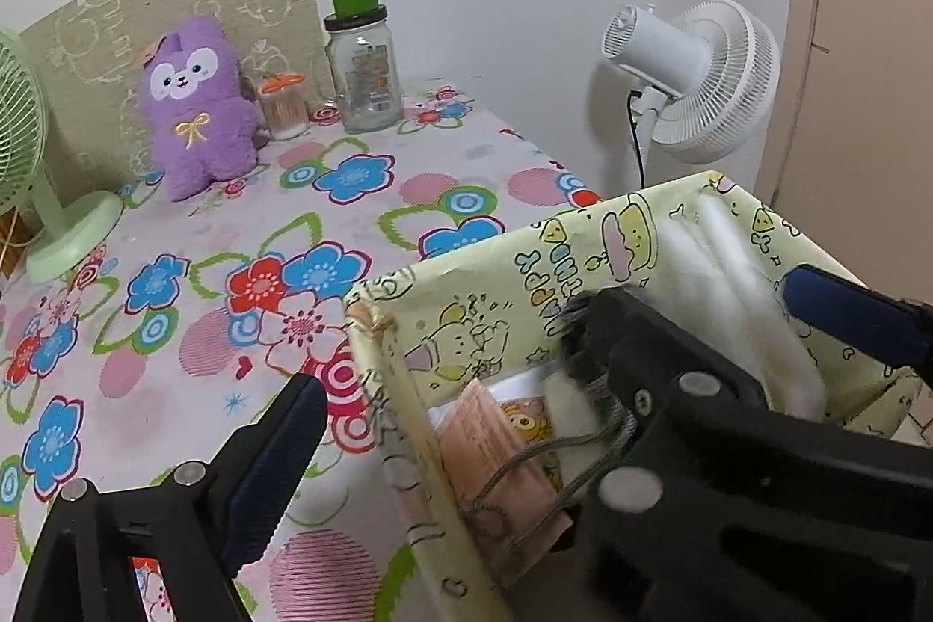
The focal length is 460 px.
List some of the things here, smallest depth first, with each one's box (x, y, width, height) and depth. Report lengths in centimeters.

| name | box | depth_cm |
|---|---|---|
| pink packet | [436, 380, 137, 206] | 18.2 |
| purple plush toy | [140, 16, 120, 184] | 42.0 |
| glass jar | [325, 7, 79, 125] | 45.7 |
| cotton swab container | [257, 73, 51, 67] | 49.4 |

